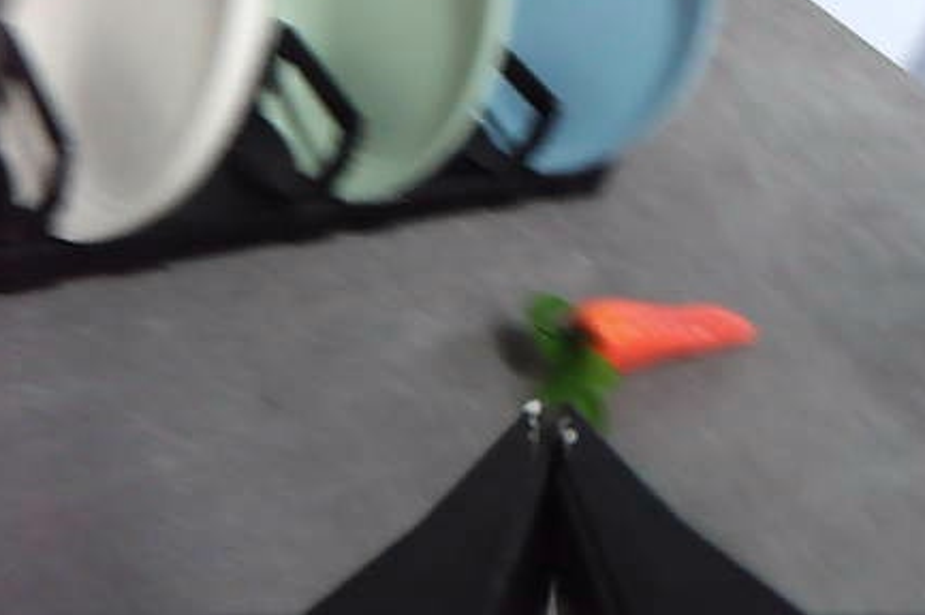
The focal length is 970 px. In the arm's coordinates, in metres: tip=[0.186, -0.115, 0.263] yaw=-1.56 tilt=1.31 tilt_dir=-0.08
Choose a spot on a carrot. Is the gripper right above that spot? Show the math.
Carrot: at (665, 336)
Spot straight below the gripper: below the image
Gap right in the image ≈ 0.143 m
Gap up in the image ≈ 0.313 m
Image right, in the arm's axes = (cos(yaw), sin(yaw)) = (cos(-1.56), sin(-1.56)) = (0.011, -1.000)
Image up, in the arm's axes = (-sin(yaw), cos(yaw)) = (1.000, 0.011)
Move = gap right × image right + gap up × image up = 0.143 × (0.011, -1.000) + 0.313 × (1.000, 0.011) = (0.315, -0.140) m
Goal = tip + move = (0.186, -0.115) + (0.315, -0.140) = (0.501, -0.255) m
Distance to move = √(0.315² + (-0.140)²) = 0.345 m
Lined up (within 0.02 m)? 0.345 ≥ 0.02, so no
